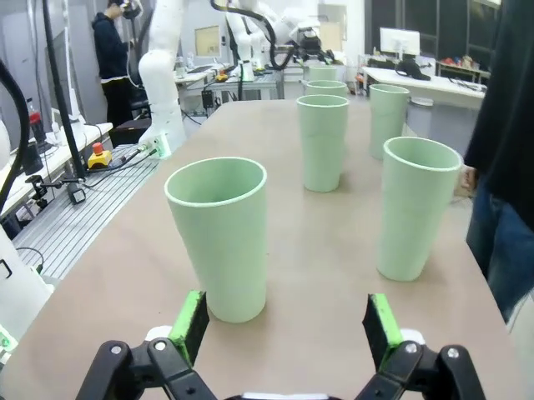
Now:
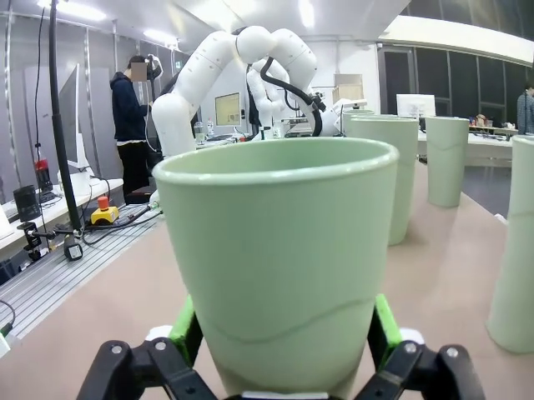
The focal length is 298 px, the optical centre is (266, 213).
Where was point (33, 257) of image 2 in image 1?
[41, 204]
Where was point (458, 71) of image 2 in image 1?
[447, 8]
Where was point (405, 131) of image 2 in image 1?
[333, 114]
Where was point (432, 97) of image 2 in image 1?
[417, 34]
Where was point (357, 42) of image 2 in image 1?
out of view
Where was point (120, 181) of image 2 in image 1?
[110, 125]
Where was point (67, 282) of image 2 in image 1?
[76, 223]
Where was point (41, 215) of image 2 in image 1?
[44, 166]
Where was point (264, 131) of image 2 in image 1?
[243, 64]
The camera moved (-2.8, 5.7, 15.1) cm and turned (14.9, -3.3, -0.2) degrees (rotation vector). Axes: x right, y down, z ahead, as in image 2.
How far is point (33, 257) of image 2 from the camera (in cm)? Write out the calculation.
In image 1: (41, 204)
Lens distortion: too large to triangulate
Estimated depth ≈ 71.7 cm
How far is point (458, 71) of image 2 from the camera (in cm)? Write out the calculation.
In image 1: (447, 8)
Lens distortion: too large to triangulate
Estimated depth ≈ 425.6 cm
